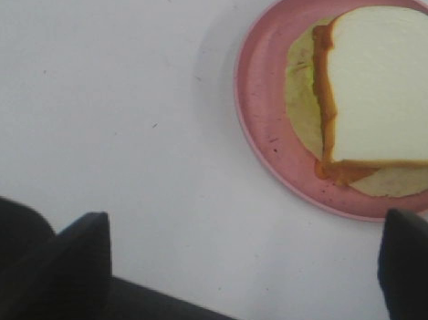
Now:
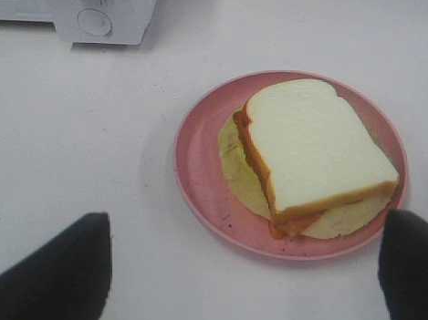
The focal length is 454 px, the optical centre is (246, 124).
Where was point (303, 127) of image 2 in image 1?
[389, 70]
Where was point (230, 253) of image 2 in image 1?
[268, 178]
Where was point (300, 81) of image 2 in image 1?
[405, 10]
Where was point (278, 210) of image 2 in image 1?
[334, 159]
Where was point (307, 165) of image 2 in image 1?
[380, 118]
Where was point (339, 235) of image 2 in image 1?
[386, 195]
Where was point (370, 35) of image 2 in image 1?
out of view
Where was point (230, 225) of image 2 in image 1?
[275, 150]
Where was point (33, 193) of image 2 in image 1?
[84, 53]
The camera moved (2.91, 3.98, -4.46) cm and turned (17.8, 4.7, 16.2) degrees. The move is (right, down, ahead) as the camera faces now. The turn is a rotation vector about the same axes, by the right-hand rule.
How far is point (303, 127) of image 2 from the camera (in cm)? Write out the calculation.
Match in image 1: (389, 70)
Lens distortion: small
Corrected for the turn = (389, 70) rotated by (-17.8, -4.7, -16.2) degrees = (349, 178)
Parallax in y = 178 - 127 = 51 px
Pixels from centre = 178 - 124 = 54 px
Depth = (focal length * move down - pixels from centre * move ahead) / parallax = (454 * 3.98 - 54 * (-4.46)) / 51 = (1806.92 - (-240.84)) / 51 = 2047.76 / 51 = 40.2 cm
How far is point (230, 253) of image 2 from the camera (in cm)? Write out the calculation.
Match in image 1: (268, 178)
Lens distortion: small
Corrected for the turn = (268, 178) rotated by (-17.8, -4.7, -16.2) degrees = (268, 326)
Parallax in y = 326 - 253 = 73 px
Pixels from centre = 326 - 124 = 202 px
Depth = (focal length * move down - pixels from centre * move ahead) / parallax = (454 * 3.98 - 202 * (-4.46)) / 73 = (1806.92 - (-900.92)) / 73 = 2707.84 / 73 = 37.1 cm
